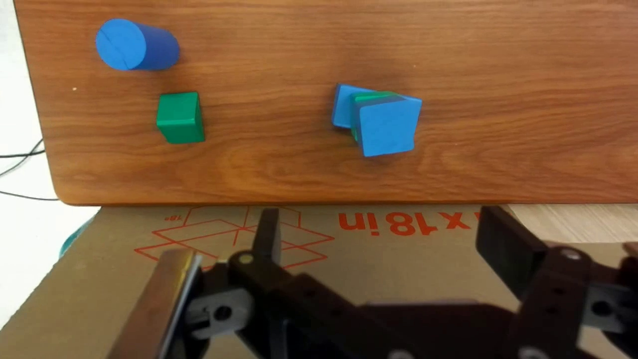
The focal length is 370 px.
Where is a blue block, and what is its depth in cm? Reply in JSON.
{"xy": [138, 46], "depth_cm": 22.2}
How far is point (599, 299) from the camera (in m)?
0.113
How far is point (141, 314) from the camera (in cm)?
8.9
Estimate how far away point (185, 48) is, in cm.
27.8
